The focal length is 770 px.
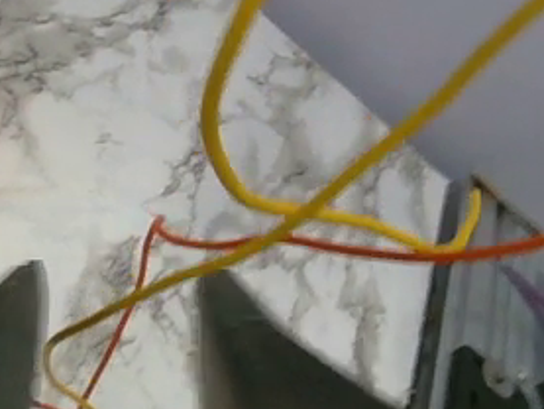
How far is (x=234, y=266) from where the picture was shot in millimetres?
474

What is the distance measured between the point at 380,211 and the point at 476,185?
0.521ft

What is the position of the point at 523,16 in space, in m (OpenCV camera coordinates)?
(0.192, -0.145, 0.625)

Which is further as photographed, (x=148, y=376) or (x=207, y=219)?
(x=207, y=219)

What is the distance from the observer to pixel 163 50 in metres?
0.54

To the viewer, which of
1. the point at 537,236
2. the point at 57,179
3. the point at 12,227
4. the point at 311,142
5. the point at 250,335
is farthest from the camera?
the point at 537,236

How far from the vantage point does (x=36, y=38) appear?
46.3cm

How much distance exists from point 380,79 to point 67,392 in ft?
1.43

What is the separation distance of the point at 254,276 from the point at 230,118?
5.00 inches

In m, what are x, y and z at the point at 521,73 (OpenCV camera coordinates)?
(0.200, -0.107, 0.658)

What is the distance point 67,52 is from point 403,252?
290mm

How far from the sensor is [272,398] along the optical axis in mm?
86

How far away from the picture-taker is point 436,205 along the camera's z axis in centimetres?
67.4

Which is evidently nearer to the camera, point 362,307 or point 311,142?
point 362,307

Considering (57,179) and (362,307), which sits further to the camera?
(362,307)

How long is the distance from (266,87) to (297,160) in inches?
2.63

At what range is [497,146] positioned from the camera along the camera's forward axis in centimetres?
70.4

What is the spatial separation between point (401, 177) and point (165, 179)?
0.832ft

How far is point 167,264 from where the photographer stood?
438mm

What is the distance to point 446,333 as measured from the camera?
58.3 cm

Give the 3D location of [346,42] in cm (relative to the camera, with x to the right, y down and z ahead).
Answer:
(6.3, -14.0, 68.0)

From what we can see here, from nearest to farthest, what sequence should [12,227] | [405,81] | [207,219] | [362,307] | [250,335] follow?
1. [250,335]
2. [12,227]
3. [207,219]
4. [362,307]
5. [405,81]

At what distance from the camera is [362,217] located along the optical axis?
589 millimetres
